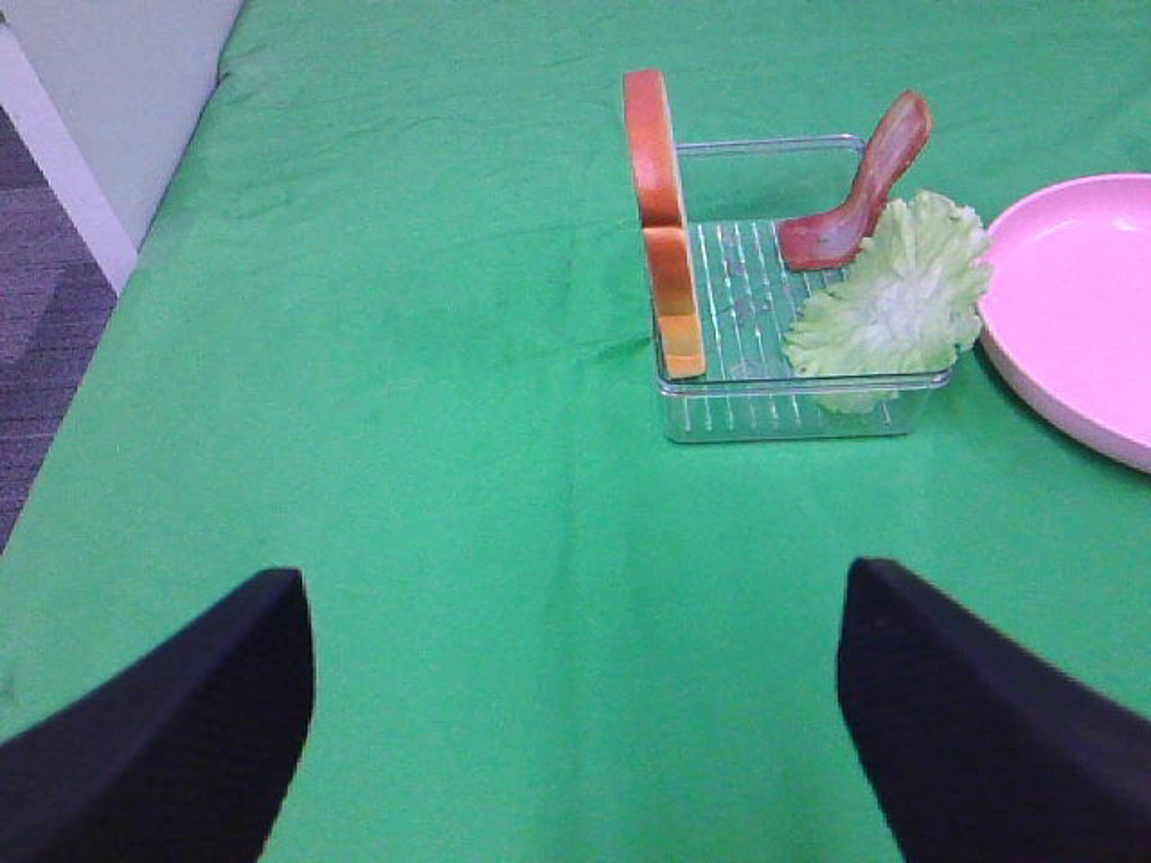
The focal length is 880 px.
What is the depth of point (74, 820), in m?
0.07
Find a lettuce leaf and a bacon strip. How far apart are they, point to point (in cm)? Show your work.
Lettuce leaf: pixel (901, 313), depth ≈ 43.9 cm
Bacon strip: pixel (817, 241), depth ≈ 52.9 cm
Gap in the image plane ≈ 5.3 cm
Depth gap = 52.9 - 43.9 = 9.0 cm
Straight-line distance = √(gap in the image plane² + depth gap²) = √(5.3² + 9.0²) = 10.4 cm
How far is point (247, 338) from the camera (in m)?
0.51
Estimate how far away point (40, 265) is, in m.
1.75
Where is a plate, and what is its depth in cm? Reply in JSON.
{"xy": [1065, 310], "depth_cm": 47.6}
